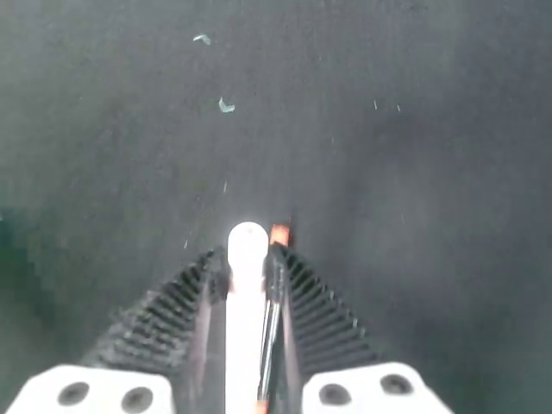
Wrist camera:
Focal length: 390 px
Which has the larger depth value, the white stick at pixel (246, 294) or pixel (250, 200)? pixel (250, 200)
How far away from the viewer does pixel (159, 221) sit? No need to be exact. 21 centimeters
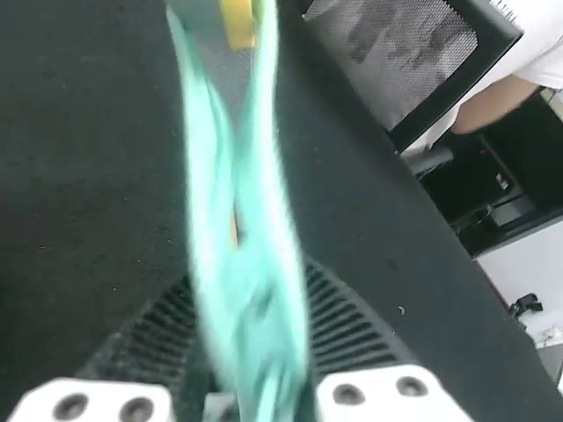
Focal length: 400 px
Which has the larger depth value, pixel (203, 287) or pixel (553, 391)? pixel (553, 391)
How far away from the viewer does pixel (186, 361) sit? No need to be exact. 9 centimeters
